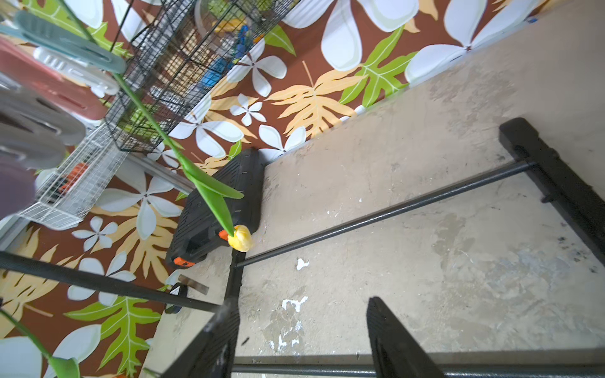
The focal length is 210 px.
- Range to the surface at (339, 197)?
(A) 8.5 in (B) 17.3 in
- (B)
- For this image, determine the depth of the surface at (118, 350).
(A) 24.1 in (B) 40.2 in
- (A)
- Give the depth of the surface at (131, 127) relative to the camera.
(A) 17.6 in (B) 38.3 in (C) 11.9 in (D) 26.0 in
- (D)
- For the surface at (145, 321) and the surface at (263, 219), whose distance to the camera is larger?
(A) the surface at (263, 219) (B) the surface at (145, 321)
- (B)
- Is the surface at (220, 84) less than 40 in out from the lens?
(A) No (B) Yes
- (B)
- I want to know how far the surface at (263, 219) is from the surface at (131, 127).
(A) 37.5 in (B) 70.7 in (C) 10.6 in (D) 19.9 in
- (D)
